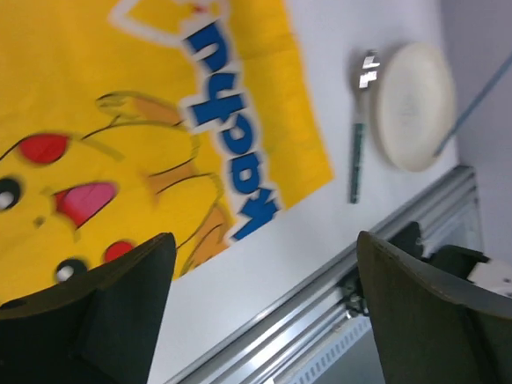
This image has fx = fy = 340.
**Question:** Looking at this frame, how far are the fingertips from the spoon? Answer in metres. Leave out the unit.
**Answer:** 0.400

